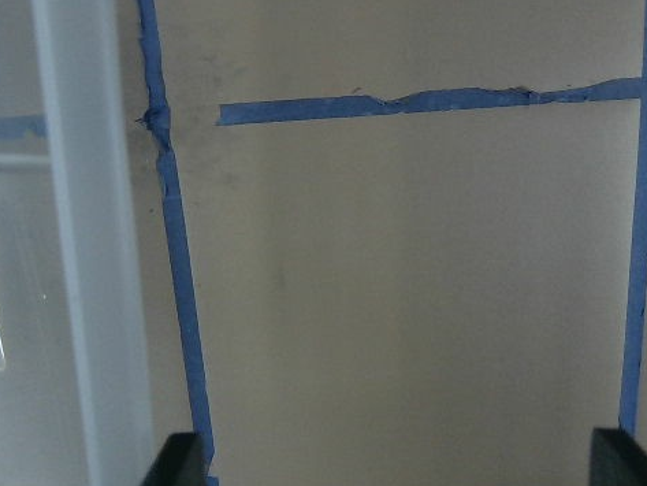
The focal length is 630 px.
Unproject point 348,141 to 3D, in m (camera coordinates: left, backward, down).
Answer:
(-0.012, -0.311, -0.050)

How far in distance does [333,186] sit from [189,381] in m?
0.135

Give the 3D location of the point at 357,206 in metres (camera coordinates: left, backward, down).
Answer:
(-0.017, -0.321, -0.019)

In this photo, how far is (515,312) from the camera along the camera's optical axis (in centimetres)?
34.0

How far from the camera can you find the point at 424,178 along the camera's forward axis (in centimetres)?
31.6

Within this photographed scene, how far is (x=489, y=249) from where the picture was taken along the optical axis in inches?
12.92

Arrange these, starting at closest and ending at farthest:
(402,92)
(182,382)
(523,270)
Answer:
(402,92), (523,270), (182,382)

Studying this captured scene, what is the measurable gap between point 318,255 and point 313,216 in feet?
0.068

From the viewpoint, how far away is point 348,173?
1.036 feet

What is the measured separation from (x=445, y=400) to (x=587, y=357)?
0.270ft

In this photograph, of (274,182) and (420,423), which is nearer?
(274,182)

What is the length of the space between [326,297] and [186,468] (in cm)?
20.6

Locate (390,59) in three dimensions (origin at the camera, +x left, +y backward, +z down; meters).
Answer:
(-0.032, -0.298, -0.088)

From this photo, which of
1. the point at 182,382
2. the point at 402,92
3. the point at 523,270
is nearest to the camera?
the point at 402,92

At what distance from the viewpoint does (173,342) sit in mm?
346

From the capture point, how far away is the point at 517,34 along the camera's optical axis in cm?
29.3

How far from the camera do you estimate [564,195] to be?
31.8 cm

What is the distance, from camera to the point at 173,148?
0.313 meters

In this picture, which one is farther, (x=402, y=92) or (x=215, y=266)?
(x=215, y=266)

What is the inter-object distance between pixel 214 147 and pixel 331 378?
141 millimetres

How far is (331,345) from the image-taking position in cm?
34.7

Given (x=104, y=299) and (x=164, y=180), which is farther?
(x=104, y=299)

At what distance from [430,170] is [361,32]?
0.075 m
